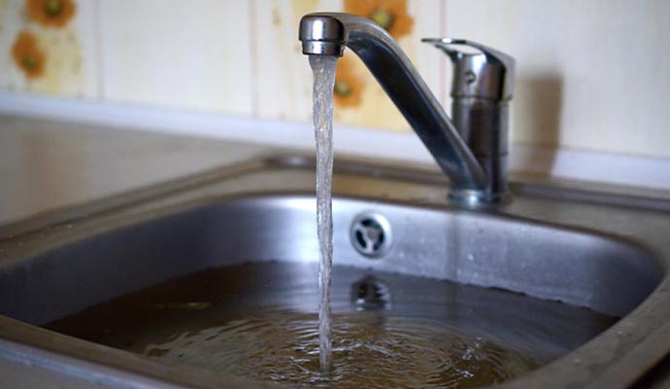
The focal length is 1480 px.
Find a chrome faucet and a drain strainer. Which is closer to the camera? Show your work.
Chrome faucet: pixel (423, 110), depth ~ 103.1 cm
Drain strainer: pixel (371, 234), depth ~ 113.8 cm
Compare the depths: 103.1 < 113.8
Answer: chrome faucet
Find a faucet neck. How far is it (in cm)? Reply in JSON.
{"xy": [402, 96], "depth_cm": 102.8}
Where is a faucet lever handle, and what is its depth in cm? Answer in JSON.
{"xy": [478, 69], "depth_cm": 107.3}
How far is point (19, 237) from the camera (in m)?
1.045
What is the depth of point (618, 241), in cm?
102.8
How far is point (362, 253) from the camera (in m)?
1.143
